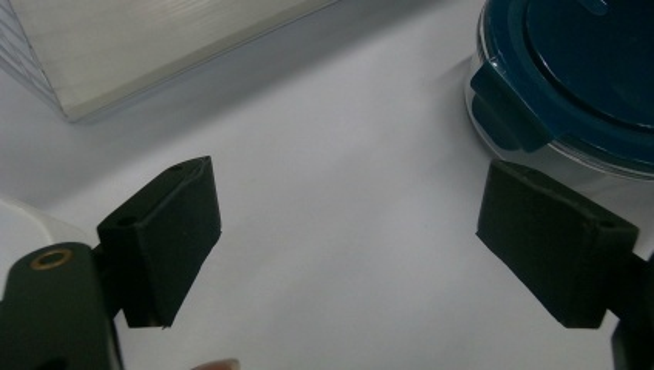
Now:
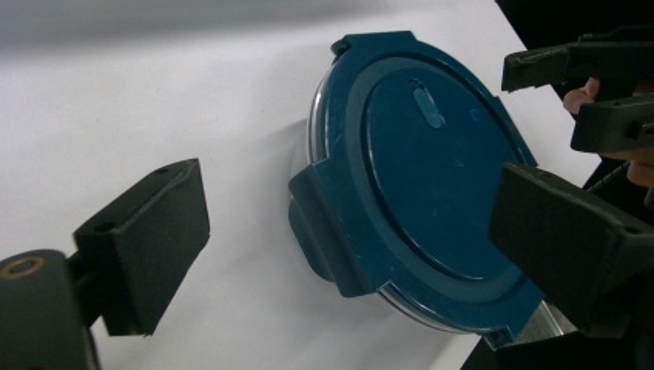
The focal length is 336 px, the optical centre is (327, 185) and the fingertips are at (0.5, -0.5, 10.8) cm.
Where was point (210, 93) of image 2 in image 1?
[384, 69]
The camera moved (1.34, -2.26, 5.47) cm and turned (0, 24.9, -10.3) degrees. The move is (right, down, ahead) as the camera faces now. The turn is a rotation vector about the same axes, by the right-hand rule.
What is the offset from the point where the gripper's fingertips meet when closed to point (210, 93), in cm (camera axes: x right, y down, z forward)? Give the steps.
In image 1: (384, 69)
Lens distortion: small
With the camera's turn undone = (384, 69) rotated by (0, -24.9, 10.3) degrees = (257, 67)
Shift in x = 257 - 210 = 47 px
Pixels from centre = 257 - 327 = -70 px
Depth = (focal length * move right - pixels from centre * move ahead) / shift = (336 * 1.34 - (-70) * 5.47) / 47 = (450.24 - (-382.9)) / 47 = 833.14 / 47 = 17.7 cm
Right of the camera = (x - centre x) * depth / focal length = (210 - 327) * 17.7 / 336 = -6.2 cm
Down from the camera = (y - centre y) * depth / focal length = (93 - 185) * 17.7 / 336 = -4.8 cm
From the fingertips = (right, down, depth) - fingertips = (-6.2, -4.8, 17.7) - (0.5, -0.5, 10.8) = (-6.7, -4.3, 6.9) cm
Between the fingers? no
